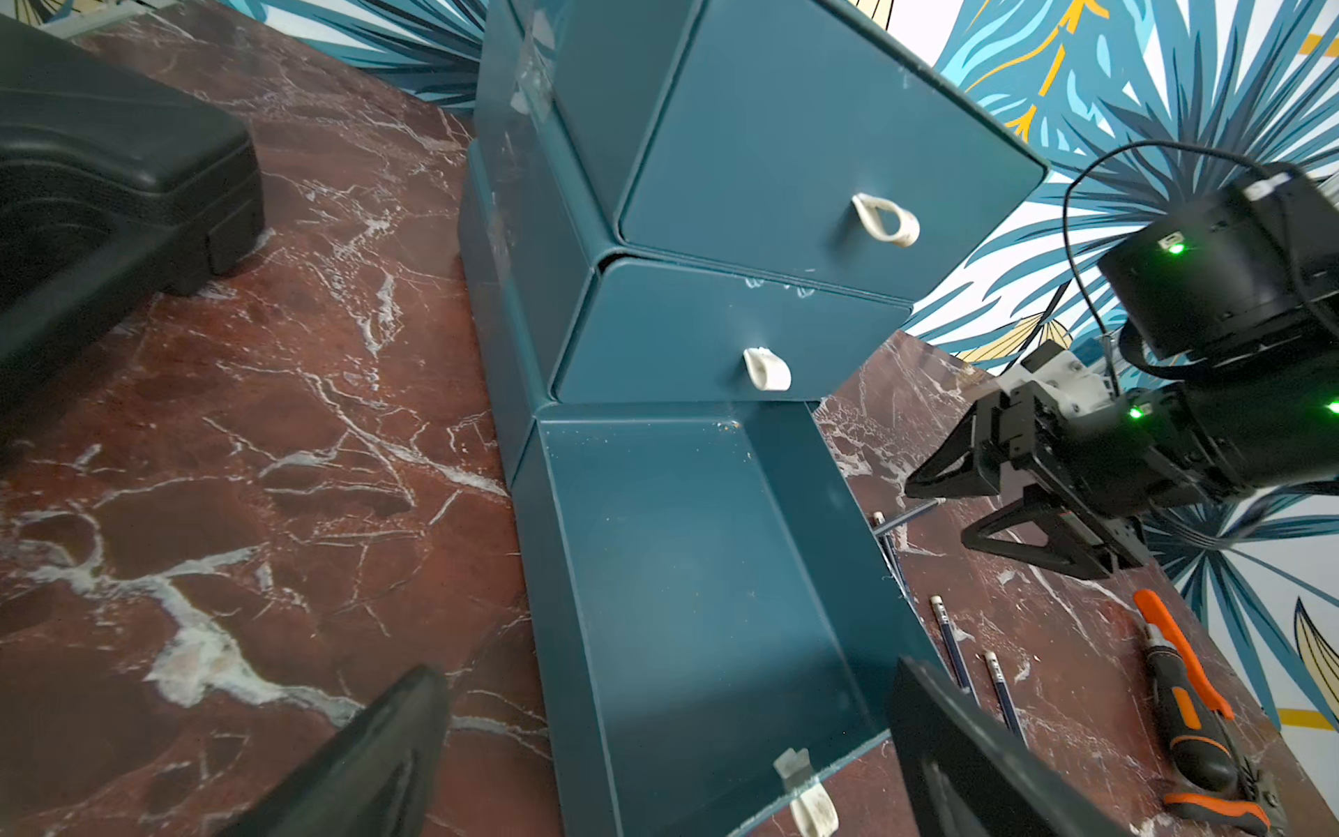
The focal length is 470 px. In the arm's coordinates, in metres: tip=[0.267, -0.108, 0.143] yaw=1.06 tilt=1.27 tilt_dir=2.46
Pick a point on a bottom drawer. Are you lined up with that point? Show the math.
Bottom drawer: at (727, 626)
Going straight down, the gripper lands at: (502, 781)
Error right in the picture ≈ 0.105 m
Error up in the picture ≈ 0.071 m
Picture right, in the arm's axes = (cos(yaw), sin(yaw)) = (cos(1.06), sin(1.06)) = (0.489, 0.872)
Picture up, in the arm's axes = (-sin(yaw), cos(yaw)) = (-0.872, 0.489)
Move = error right · picture right + error up · picture up = 0.105 · (0.489, 0.872) + 0.071 · (-0.872, 0.489) = (-0.011, 0.126) m
Target = tip + move = (0.267, -0.108) + (-0.011, 0.126) = (0.256, 0.018) m
Length of the move = √((-0.011)² + 0.126²) = 0.126 m
Lined up (within 0.02 m)? 0.126 ≥ 0.02, so no
